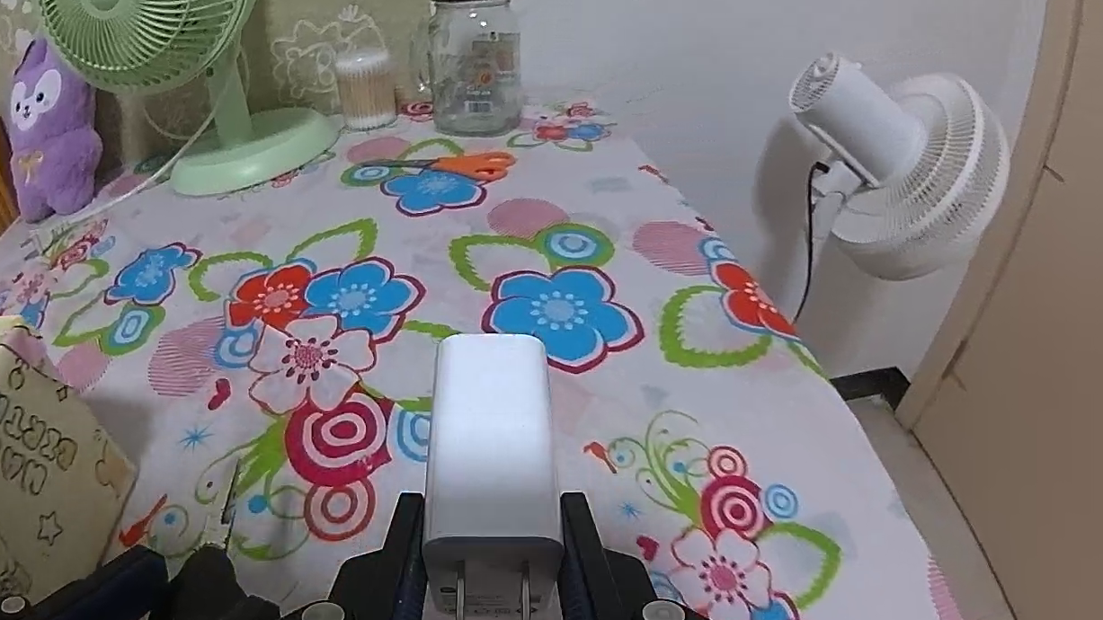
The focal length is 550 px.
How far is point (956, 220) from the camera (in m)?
0.408
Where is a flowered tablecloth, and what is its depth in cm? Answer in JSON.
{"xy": [586, 259], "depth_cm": 32.0}
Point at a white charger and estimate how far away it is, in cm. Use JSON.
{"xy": [492, 447], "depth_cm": 11.4}
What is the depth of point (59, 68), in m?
0.386
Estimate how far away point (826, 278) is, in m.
0.859
